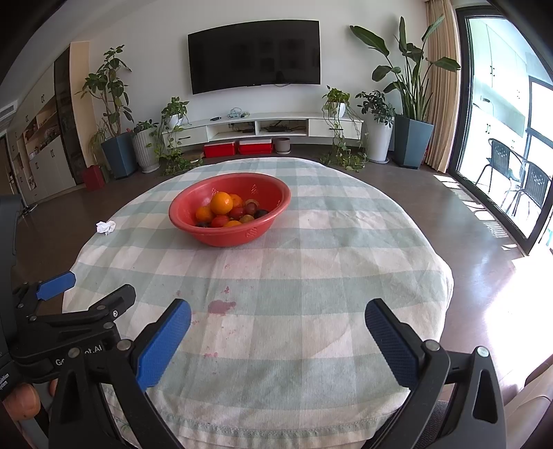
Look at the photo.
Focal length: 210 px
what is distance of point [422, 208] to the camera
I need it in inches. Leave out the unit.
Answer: 50.3
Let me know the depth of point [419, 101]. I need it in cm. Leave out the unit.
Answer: 137.0
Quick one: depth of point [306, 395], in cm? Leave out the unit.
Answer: 15.4
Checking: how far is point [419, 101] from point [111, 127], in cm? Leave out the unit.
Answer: 340.1
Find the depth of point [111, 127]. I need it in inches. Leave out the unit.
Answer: 66.7
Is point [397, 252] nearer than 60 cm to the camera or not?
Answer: yep
